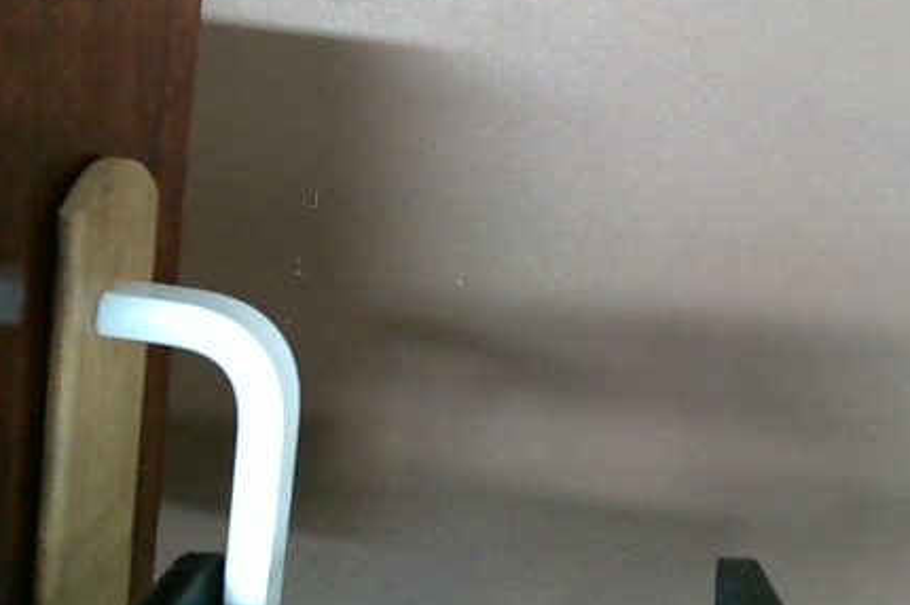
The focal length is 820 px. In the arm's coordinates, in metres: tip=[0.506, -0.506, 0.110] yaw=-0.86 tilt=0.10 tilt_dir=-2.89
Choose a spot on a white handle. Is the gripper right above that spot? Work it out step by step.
White handle: at (263, 447)
Where the gripper would land: (512, 383)
Offset right in the picture ≈ -0.032 m
Offset up in the picture ≈ 0.037 m (as if seen from straight overhead; perspective puts the point's pixel below the landing spot)
Picture right, in the arm's axes = (cos(yaw), sin(yaw)) = (cos(-0.86), sin(-0.86)) = (0.652, -0.758)
Picture up, in the arm's axes = (-sin(yaw), cos(yaw)) = (0.758, 0.652)
Move = offset right × picture right + offset up × picture up = -0.032 × (0.652, -0.758) + 0.037 × (0.758, 0.652) = (0.007, 0.048) m
Target = tip + move = (0.506, -0.506) + (0.007, 0.048) = (0.513, -0.458) m
Length of the move = √(0.007² + 0.048²) = 0.049 m
Lined up (within 0.02 m)? 0.049 ≥ 0.02, so no
